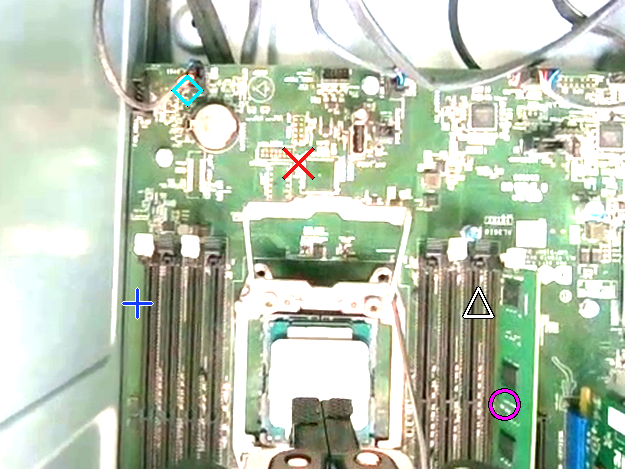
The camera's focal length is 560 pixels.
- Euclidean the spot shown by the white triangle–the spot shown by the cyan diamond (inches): 6.4
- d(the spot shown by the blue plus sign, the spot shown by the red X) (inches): 3.9
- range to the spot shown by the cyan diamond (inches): 10.0
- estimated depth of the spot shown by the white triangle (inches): 9.9
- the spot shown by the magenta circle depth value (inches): 9.6
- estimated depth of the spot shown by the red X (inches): 10.1
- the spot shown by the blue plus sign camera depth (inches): 10.1
